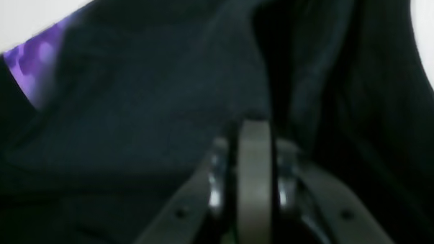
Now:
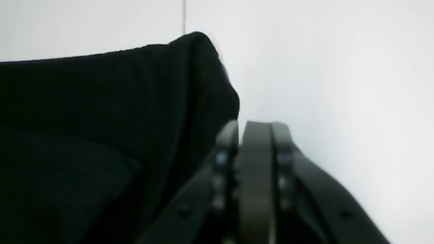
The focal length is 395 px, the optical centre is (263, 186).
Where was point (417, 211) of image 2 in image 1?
out of view
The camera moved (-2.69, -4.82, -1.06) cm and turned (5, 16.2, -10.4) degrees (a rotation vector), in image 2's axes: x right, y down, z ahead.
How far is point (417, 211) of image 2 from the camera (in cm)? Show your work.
Match in image 1: out of view, so can't triangulate
Estimated depth ≈ 19.3 cm
